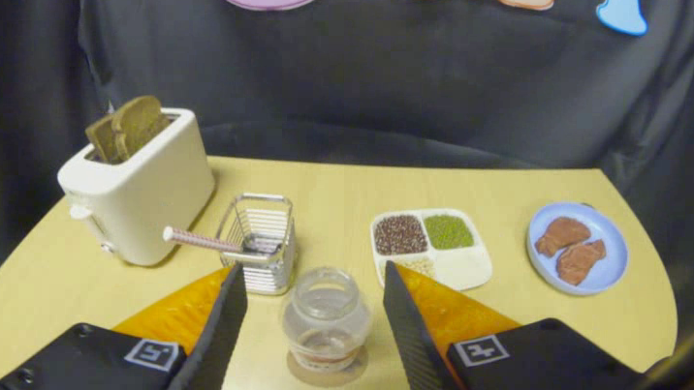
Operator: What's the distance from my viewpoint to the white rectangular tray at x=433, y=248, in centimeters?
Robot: 38.5
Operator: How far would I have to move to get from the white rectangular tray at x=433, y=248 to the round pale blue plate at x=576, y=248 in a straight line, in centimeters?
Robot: 23.2
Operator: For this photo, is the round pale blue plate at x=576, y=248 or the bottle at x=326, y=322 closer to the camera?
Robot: bottle
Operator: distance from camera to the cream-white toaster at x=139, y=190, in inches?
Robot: 12.7
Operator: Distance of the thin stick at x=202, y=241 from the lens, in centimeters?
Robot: 25.8
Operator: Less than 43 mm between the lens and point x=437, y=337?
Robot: No
